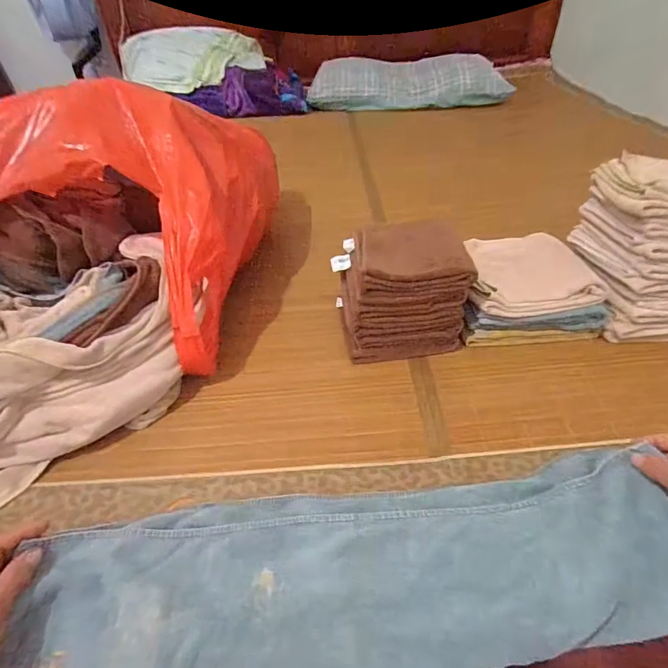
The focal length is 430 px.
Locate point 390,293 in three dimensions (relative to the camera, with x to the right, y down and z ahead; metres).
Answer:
(0.067, -0.048, 0.512)

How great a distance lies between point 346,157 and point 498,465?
0.920m

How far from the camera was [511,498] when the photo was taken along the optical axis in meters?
0.418

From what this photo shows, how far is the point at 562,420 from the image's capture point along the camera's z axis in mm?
482

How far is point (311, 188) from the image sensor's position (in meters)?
1.082

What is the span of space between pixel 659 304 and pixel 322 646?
531 millimetres

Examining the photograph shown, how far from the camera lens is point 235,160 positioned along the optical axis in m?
0.623

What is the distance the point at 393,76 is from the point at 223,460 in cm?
145.4

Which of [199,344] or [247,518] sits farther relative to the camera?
[199,344]

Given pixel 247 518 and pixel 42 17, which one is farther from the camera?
pixel 42 17

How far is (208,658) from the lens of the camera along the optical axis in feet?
1.151

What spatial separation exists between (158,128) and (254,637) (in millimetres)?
561

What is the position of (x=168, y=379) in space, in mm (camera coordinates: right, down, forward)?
(-200, 55, 517)

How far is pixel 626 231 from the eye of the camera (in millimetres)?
531

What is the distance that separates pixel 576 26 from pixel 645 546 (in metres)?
1.959

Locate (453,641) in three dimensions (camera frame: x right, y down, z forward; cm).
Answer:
(10.0, 25.8, 36.0)

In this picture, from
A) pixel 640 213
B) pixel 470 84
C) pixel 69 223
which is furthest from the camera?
pixel 470 84

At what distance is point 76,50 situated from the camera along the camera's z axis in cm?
166.3

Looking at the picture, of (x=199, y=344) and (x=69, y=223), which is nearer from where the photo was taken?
(x=199, y=344)

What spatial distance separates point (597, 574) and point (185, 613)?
35.3 cm

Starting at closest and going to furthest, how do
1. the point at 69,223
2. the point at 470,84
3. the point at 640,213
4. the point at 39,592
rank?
the point at 39,592, the point at 640,213, the point at 69,223, the point at 470,84

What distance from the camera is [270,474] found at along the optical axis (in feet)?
1.539

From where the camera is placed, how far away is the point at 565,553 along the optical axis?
1.239 ft
